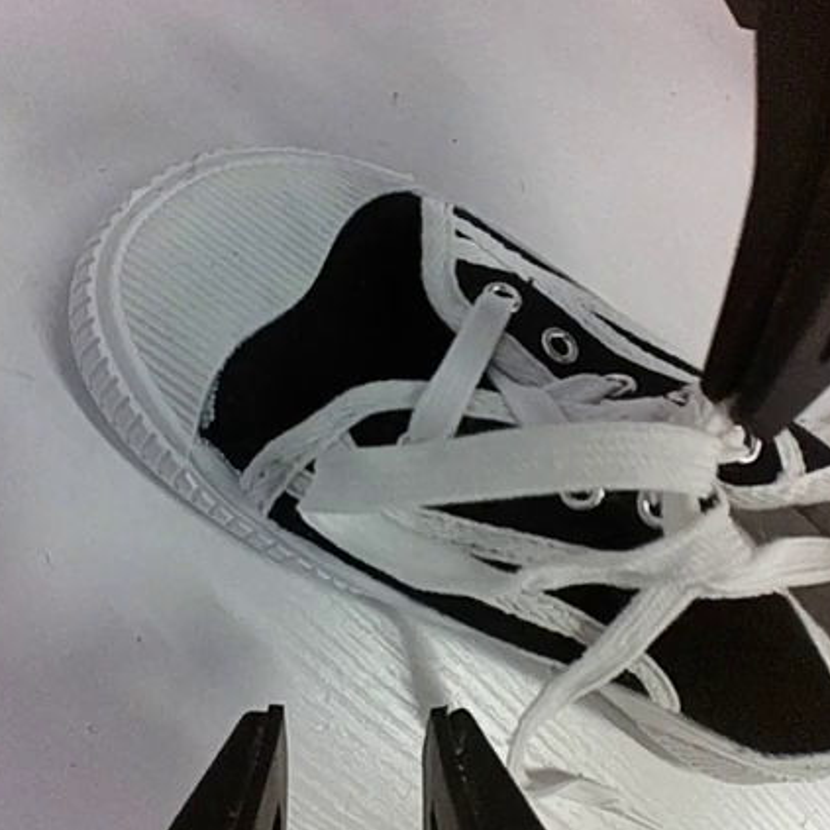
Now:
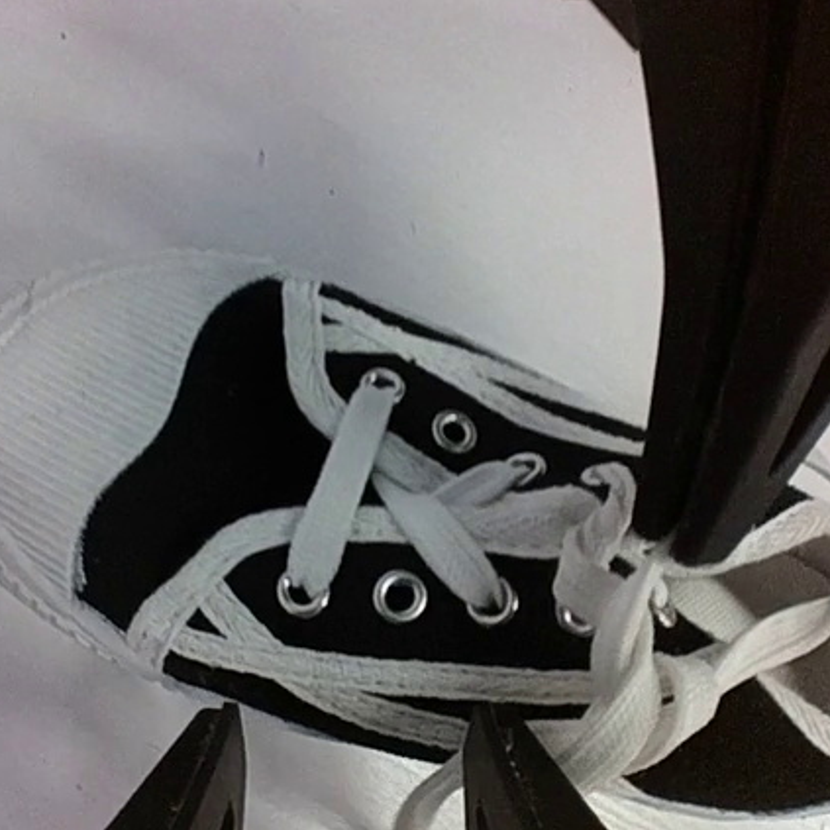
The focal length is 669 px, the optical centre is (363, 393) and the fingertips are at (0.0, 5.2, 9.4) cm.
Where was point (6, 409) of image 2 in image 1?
[162, 254]
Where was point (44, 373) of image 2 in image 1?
[201, 231]
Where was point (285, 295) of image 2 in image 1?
[424, 207]
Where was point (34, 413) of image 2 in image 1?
[189, 262]
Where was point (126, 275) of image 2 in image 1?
[286, 163]
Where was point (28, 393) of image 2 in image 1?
[185, 244]
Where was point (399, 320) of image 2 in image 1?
[518, 249]
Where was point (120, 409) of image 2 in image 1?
[269, 273]
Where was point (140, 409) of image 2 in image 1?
[286, 276]
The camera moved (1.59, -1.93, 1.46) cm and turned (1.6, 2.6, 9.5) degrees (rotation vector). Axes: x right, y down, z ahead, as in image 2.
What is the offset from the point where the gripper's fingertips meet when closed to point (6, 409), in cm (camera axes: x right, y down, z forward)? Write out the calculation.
In image 1: (162, 254)
Lens distortion: too large to triangulate
Depth by eye ≈ 11.0 cm
Right of the camera ≈ -6.5 cm
Down from the camera ≈ 0.3 cm
From the fingertips = (right, down, depth) - fingertips = (-6.5, 0.3, 11.0) - (0.0, 5.2, 9.4) = (-6.5, -4.9, 1.6) cm
Between the fingers? no
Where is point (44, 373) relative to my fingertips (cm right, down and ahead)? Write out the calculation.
In image 1: (201, 231)
Lens distortion: too large to triangulate
Depth by eye ≈ 11.4 cm
Right of the camera ≈ -5.9 cm
Down from the camera ≈ -0.4 cm
From the fingertips = (right, down, depth) - fingertips = (-5.9, -0.4, 11.4) - (0.0, 5.2, 9.4) = (-5.9, -5.6, 2.0) cm
Between the fingers? no
